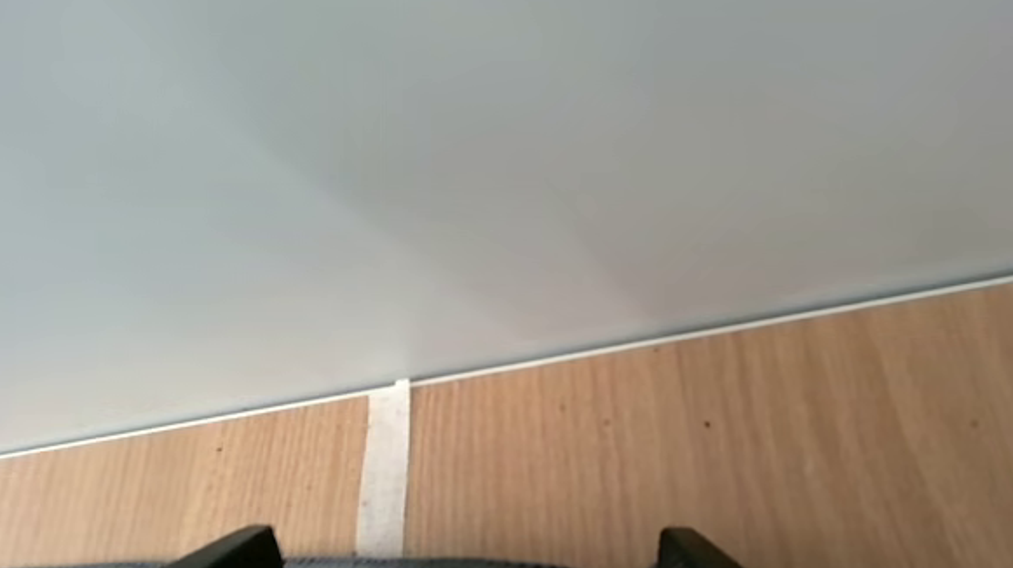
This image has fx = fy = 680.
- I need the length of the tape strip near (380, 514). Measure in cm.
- 3.7 cm.
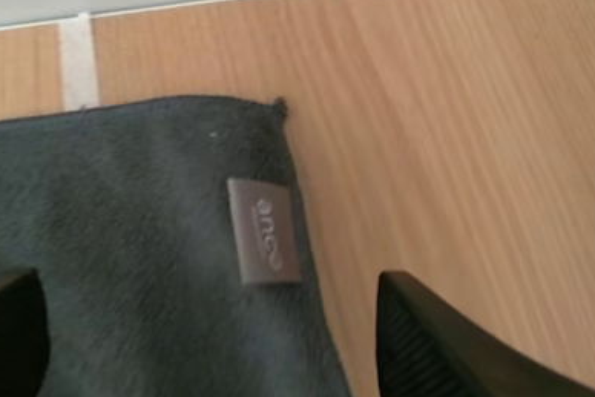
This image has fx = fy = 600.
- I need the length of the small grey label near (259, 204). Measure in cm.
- 3.2 cm.
